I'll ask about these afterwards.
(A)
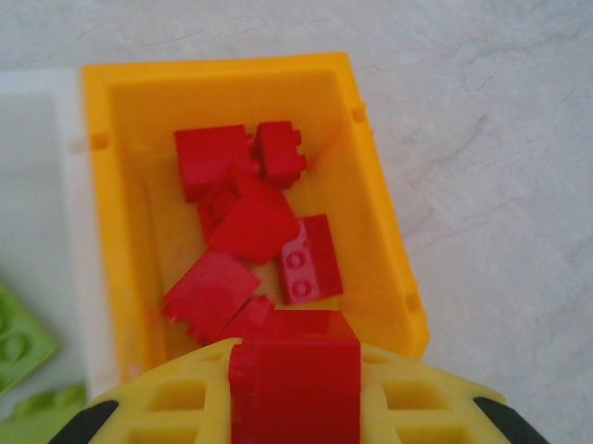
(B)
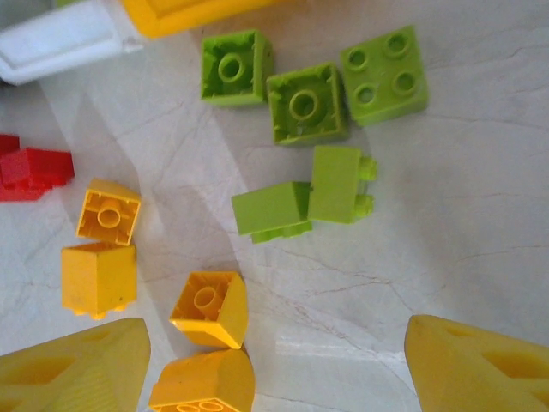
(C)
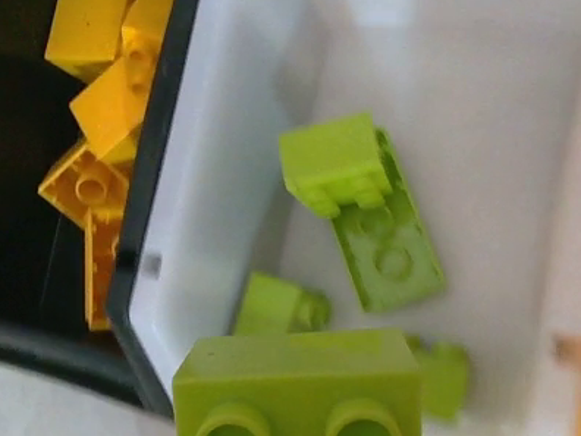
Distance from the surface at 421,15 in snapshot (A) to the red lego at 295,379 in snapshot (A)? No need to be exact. My estimate is 13 in.
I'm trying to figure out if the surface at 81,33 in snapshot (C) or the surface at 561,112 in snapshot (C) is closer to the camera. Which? That's the surface at 561,112 in snapshot (C).
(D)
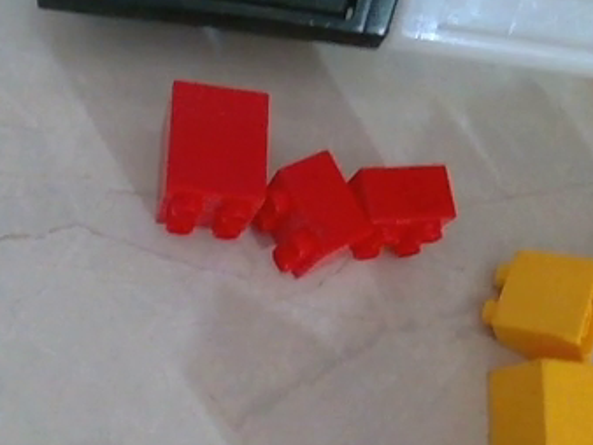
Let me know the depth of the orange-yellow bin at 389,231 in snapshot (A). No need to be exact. 6 in, roughly.
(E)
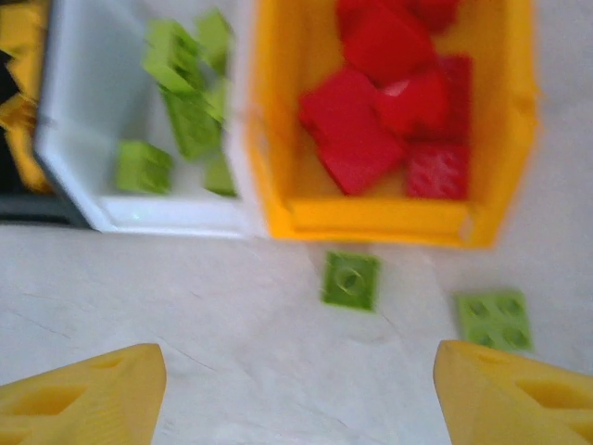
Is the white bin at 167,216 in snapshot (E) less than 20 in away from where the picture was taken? yes
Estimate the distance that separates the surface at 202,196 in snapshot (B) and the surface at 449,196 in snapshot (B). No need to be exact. Around 5 in, point to point.
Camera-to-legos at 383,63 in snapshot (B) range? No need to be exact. About 5 in from the camera.
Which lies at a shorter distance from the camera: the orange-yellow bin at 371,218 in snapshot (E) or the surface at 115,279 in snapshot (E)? Looks like the orange-yellow bin at 371,218 in snapshot (E).
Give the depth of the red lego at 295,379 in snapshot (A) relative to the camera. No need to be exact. Somewhere near 2 in.
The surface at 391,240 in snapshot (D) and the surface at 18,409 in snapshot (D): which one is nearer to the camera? The surface at 18,409 in snapshot (D) is in front.
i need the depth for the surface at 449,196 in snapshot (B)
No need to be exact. 6 in.
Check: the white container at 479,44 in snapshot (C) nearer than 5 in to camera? no
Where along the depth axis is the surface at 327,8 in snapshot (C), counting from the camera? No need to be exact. 9 in or so.
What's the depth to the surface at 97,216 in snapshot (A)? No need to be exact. Looks like 5 in.
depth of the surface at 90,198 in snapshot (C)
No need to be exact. 10 in, roughly.
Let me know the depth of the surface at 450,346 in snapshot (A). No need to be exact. Roughly 9 in from the viewpoint.
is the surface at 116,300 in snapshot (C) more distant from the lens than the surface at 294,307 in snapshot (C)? no
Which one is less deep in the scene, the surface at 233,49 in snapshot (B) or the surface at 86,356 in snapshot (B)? The surface at 86,356 in snapshot (B) is nearer the lens.
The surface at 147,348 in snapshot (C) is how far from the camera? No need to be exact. Around 7 in.
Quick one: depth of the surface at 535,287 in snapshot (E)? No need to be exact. About 8 in from the camera.
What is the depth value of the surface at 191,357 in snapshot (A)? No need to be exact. Depth: 3 in.
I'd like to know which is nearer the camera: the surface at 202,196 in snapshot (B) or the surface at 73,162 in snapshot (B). The surface at 202,196 in snapshot (B) is nearer the lens.
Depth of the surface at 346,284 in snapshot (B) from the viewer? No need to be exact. The surface at 346,284 in snapshot (B) sits about 7 in away.
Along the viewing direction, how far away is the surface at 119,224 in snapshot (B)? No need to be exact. It's 8 in away.
